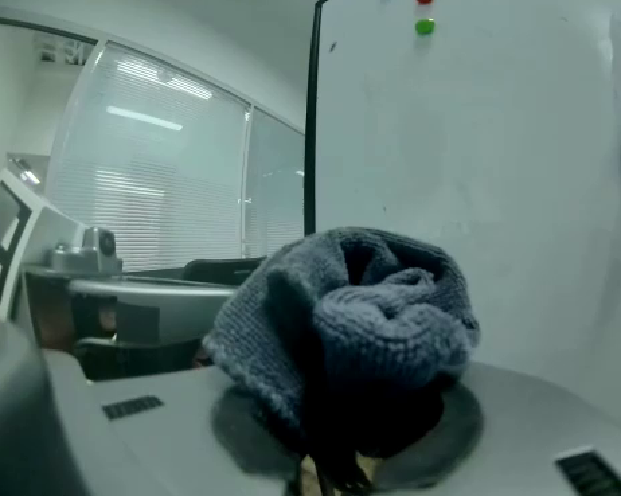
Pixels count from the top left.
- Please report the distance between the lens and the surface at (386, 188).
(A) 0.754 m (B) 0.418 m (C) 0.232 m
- C
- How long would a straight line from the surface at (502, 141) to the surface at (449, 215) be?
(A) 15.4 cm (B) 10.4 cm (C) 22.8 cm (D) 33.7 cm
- B
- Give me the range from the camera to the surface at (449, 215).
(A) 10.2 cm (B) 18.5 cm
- B
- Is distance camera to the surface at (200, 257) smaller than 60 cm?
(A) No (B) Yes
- A
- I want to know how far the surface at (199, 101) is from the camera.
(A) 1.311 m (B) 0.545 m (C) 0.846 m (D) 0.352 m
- A
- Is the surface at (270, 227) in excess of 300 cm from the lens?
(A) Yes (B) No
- B
